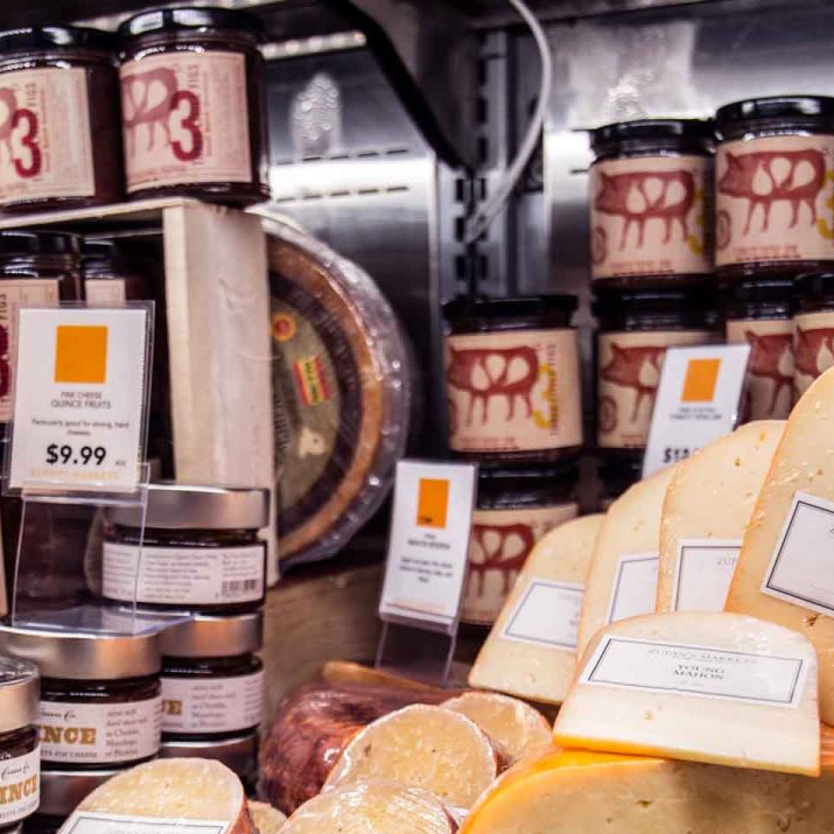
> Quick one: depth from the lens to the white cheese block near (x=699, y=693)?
67.8 cm
